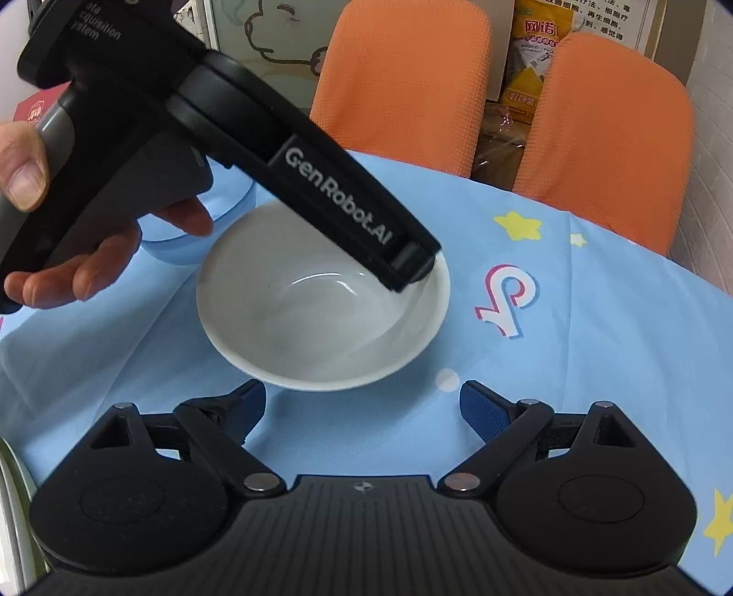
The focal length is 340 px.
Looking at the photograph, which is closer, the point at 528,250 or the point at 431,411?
the point at 431,411

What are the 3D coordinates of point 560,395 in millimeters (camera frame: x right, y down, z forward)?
(109, 54, 164)

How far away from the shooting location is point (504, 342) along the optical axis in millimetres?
185

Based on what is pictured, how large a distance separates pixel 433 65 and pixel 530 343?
0.580 meters

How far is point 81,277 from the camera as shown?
9.6 cm

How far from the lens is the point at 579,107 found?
47.9 centimetres

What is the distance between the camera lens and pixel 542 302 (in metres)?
0.201

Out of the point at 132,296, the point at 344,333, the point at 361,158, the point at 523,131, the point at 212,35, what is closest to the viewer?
the point at 344,333

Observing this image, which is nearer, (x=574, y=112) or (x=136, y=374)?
(x=136, y=374)

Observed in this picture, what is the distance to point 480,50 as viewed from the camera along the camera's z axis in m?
0.473

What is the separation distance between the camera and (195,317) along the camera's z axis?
19.7 centimetres

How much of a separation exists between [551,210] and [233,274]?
0.251 m

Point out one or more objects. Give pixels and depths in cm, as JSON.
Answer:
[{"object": "pale blue dish", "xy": [177, 247], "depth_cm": 18.5}]

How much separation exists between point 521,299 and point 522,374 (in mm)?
53

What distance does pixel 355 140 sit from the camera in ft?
2.282

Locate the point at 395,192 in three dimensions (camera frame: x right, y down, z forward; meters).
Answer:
(0.024, -0.085, 0.265)

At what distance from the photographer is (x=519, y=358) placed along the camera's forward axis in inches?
7.03

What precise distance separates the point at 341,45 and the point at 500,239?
2.042ft
